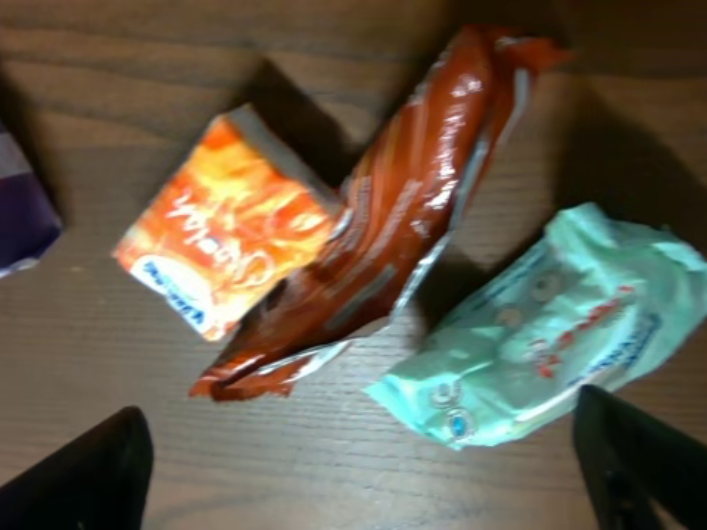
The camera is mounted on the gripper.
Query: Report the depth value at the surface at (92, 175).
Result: The surface at (92, 175) is at a depth of 19 centimeters.
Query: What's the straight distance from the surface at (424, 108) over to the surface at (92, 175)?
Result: The segment joining the surface at (424, 108) and the surface at (92, 175) has a length of 14 centimeters.
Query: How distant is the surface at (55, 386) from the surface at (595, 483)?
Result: A straight line from the surface at (595, 483) to the surface at (55, 386) would be 24 centimeters long.
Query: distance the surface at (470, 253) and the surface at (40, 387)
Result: The 3D distance between the surface at (470, 253) and the surface at (40, 387) comes to 22 centimeters.
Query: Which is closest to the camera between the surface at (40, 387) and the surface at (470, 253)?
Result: Between the surface at (470, 253) and the surface at (40, 387), the nearer to the camera turns out to be the surface at (470, 253).
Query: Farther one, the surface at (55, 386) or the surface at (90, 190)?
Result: Between the surface at (55, 386) and the surface at (90, 190), the object deeper in the scene is the surface at (55, 386).
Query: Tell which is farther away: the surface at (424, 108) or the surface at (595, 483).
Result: Of the two, the surface at (424, 108) and the surface at (595, 483), the farther is the surface at (424, 108).
